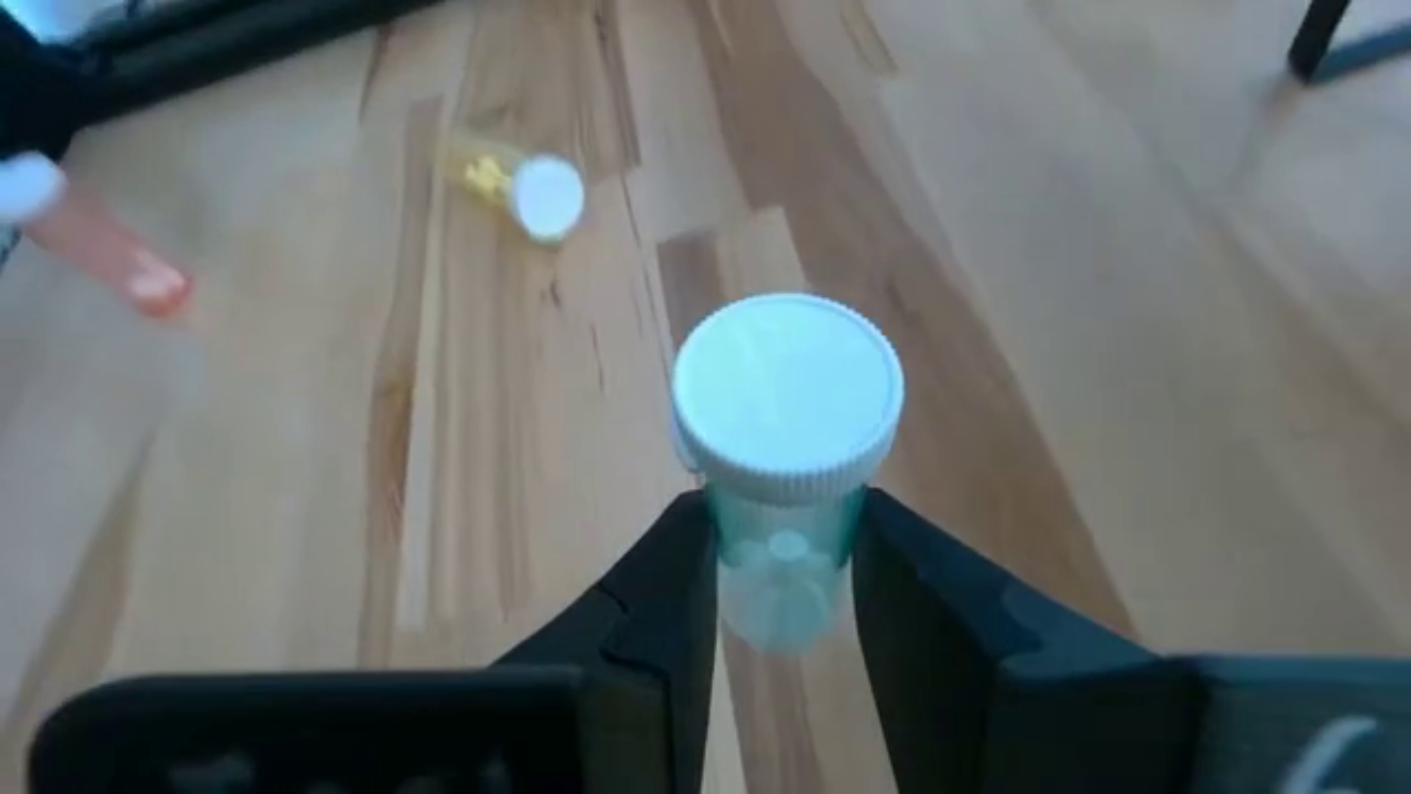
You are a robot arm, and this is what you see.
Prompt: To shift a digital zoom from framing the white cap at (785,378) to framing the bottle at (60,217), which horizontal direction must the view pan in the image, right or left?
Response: left

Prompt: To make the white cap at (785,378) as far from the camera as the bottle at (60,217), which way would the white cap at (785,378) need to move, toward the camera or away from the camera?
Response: away from the camera

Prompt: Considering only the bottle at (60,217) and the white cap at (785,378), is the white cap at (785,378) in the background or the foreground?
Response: the foreground

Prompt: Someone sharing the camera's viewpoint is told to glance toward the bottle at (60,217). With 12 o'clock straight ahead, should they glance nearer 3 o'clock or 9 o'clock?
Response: 9 o'clock

